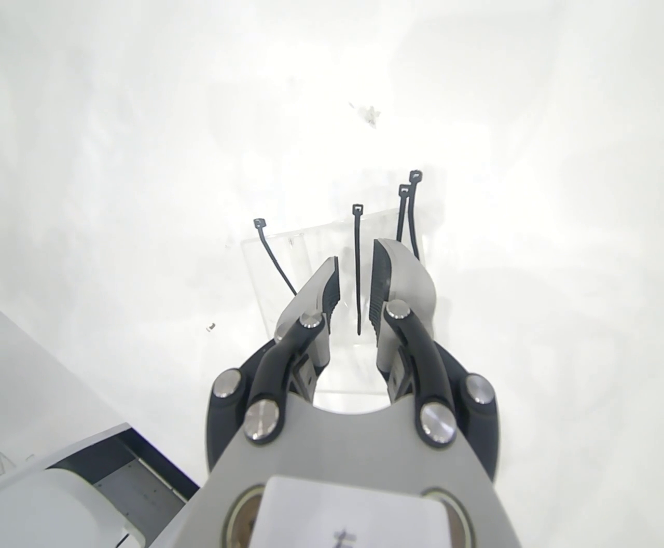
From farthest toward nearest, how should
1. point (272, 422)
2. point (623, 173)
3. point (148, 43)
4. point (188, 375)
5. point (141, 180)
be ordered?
point (188, 375) → point (141, 180) → point (148, 43) → point (623, 173) → point (272, 422)

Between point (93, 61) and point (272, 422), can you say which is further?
point (93, 61)

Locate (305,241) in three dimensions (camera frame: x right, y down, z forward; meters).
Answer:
(-0.032, -0.011, 0.160)

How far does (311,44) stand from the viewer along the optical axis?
0.436 ft

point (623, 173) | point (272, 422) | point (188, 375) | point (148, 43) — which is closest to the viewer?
point (272, 422)

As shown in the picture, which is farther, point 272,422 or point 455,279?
point 455,279

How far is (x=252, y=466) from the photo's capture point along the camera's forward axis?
0.049 m

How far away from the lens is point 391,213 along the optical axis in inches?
5.53

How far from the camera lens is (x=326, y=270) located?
4.57 inches

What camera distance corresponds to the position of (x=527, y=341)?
0.443 feet

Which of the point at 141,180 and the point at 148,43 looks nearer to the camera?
the point at 148,43

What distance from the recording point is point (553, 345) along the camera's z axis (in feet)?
0.433

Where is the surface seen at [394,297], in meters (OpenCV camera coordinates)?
(0.018, 0.017, 0.098)

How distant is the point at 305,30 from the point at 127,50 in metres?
0.141

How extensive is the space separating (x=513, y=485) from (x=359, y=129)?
25.3 centimetres

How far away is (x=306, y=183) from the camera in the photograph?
151 millimetres

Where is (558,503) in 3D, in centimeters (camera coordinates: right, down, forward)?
(13.6, 16.2, 15.0)

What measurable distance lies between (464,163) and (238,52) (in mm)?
154

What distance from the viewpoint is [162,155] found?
177 millimetres

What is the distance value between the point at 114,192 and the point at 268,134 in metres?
0.157

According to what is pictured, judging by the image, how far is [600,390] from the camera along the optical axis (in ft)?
0.426

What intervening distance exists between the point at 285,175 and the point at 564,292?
0.582 feet

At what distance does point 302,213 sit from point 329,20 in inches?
4.23
